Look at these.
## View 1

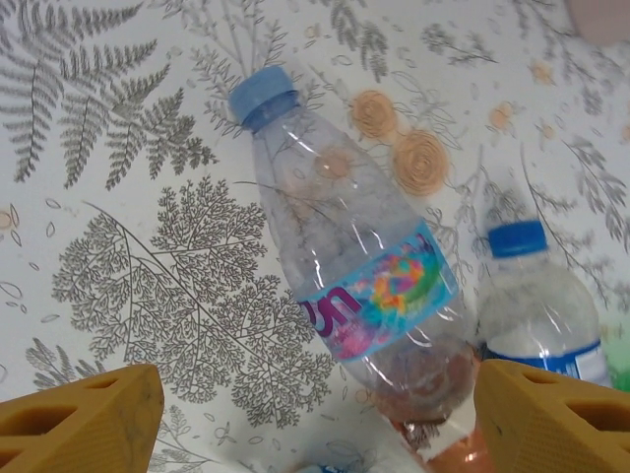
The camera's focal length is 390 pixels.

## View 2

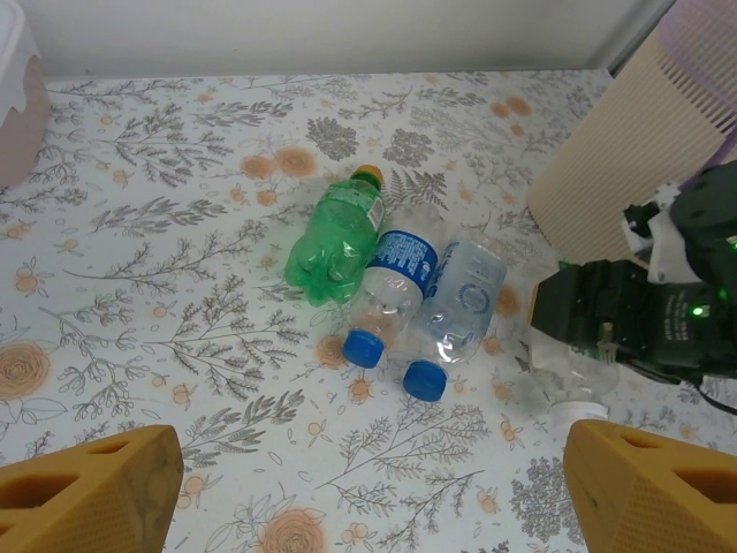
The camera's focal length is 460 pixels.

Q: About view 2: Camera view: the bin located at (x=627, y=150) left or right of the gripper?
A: right
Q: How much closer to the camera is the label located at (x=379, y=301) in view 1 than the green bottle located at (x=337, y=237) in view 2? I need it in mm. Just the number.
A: 177
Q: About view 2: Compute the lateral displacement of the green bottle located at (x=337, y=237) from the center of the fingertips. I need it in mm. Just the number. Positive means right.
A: -25
